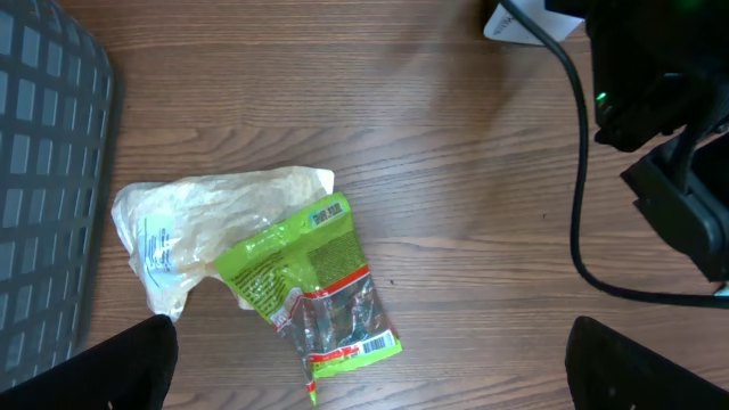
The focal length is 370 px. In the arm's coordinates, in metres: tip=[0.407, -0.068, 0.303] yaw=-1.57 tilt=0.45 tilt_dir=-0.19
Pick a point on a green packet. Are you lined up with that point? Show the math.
Green packet: at (294, 269)
Spot straight below the gripper: (340, 235)
Error right in the image ≈ -0.045 m
Error up in the image ≈ -0.032 m
Image right, in the arm's axes = (cos(yaw), sin(yaw)) = (cos(-1.57), sin(-1.57)) = (0.001, -1.000)
Image up, in the arm's axes = (-sin(yaw), cos(yaw)) = (1.000, 0.001)
Move = error right × image right + error up × image up = -0.045 × (0.001, -1.000) + (-0.032) × (1.000, 0.001) = (-0.032, 0.045) m
New position = tip + move = (0.407, -0.068) + (-0.032, 0.045) = (0.375, -0.023) m
Distance to move = √((-0.032)² + 0.045²) = 0.055 m
Lined up (within 0.02 m)? 0.055 ≥ 0.02, so no
